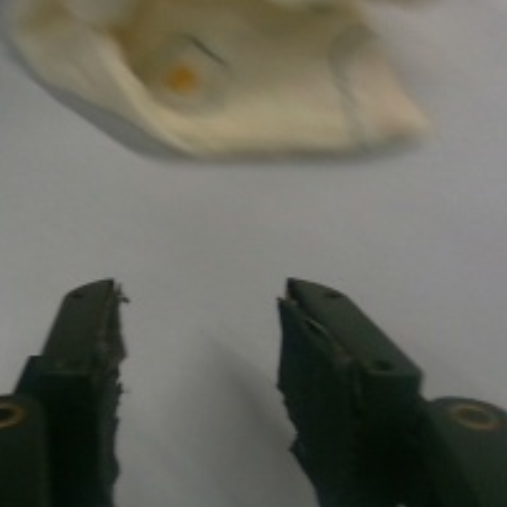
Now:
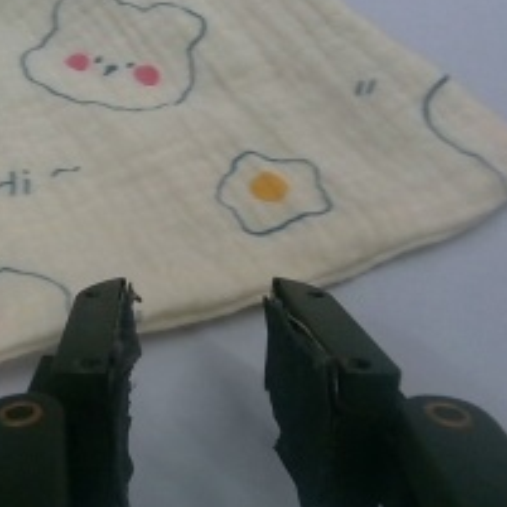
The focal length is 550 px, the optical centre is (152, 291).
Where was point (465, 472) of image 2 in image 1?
on the gripper
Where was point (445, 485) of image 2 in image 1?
on the gripper
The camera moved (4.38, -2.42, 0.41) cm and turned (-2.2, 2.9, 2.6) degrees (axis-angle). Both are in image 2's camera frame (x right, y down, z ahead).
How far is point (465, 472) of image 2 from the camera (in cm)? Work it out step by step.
Match in image 1: it moves with the camera, so can't triangulate
Depth by eye ≈ 5.8 cm
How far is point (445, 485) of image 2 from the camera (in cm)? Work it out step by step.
Match in image 1: it moves with the camera, so can't triangulate
Depth by eye ≈ 5.7 cm
